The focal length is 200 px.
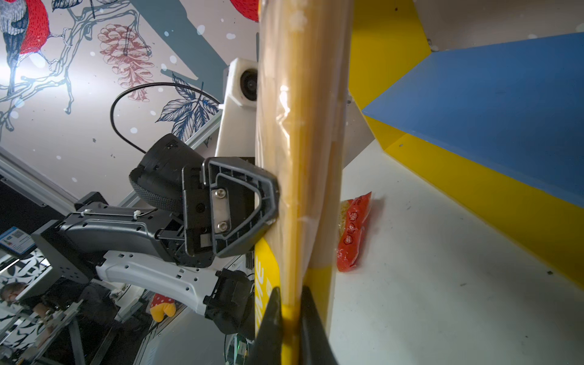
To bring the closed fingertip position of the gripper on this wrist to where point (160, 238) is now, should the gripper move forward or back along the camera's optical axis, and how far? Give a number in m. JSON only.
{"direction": "forward", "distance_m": 0.162}

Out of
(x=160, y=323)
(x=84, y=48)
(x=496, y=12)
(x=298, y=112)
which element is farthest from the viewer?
(x=160, y=323)

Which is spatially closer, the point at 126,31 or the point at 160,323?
the point at 126,31

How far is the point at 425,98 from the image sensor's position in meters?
0.383

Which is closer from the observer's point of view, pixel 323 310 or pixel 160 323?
pixel 323 310

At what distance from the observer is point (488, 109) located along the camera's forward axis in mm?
267

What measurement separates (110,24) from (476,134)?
76.9cm

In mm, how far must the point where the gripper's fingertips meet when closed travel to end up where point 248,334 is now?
366

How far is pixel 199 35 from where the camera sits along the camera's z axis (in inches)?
21.42

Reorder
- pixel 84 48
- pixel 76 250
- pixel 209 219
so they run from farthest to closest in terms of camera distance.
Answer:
1. pixel 84 48
2. pixel 76 250
3. pixel 209 219

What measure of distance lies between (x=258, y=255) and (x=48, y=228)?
35.7cm

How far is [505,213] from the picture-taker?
298 mm

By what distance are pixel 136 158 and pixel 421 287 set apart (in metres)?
0.723

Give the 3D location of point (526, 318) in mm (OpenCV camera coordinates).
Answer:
(260, 144, 226)

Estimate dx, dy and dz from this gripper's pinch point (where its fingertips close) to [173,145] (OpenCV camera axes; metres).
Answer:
(-0.122, -0.084, 0.120)

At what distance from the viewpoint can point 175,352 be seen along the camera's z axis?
0.581 meters

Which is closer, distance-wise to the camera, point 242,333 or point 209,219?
point 209,219

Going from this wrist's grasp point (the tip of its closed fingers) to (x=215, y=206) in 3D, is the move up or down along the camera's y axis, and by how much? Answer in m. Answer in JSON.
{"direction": "up", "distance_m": 0.033}

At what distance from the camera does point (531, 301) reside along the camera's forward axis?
232 mm

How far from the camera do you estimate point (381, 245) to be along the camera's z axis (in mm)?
399

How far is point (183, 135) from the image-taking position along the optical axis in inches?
23.54

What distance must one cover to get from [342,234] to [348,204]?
75mm

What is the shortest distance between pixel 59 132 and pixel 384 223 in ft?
2.683

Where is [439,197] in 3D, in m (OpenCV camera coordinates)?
(0.283, 0.032, 0.388)

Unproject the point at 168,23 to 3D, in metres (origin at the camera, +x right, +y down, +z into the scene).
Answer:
(-0.313, -0.372, 0.522)

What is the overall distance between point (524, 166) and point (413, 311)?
0.220 m

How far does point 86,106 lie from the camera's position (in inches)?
20.62
